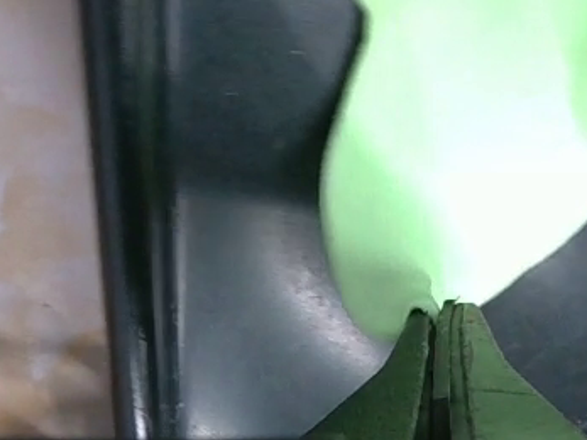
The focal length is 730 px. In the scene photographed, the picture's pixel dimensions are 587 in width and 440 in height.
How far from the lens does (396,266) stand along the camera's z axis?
0.164 m

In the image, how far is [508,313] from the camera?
20.2 centimetres

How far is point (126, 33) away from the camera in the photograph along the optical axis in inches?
4.44

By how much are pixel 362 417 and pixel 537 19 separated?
0.287 ft

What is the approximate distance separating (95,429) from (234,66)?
85 mm

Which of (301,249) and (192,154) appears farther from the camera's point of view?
(301,249)

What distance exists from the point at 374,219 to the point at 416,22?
43mm

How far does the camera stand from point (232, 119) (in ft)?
0.433

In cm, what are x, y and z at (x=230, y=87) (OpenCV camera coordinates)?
(-1.0, -2.2, 12.8)

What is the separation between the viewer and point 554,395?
241mm

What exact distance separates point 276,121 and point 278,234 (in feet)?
0.086

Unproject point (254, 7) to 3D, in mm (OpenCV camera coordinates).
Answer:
(-6, -34, 122)

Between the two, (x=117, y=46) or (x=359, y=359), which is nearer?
(x=117, y=46)

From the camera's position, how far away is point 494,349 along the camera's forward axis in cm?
11.7

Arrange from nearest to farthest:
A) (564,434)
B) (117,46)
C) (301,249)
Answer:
(564,434) → (117,46) → (301,249)

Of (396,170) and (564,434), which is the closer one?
(564,434)

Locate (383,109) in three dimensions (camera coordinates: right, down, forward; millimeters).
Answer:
(17, -21, 138)

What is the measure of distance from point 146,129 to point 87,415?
6.8cm

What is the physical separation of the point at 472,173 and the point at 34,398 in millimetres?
98

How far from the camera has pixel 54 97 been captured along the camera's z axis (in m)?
0.120

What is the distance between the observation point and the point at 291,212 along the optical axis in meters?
0.149

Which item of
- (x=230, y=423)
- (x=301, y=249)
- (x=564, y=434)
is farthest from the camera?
(x=230, y=423)

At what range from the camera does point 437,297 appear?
175mm
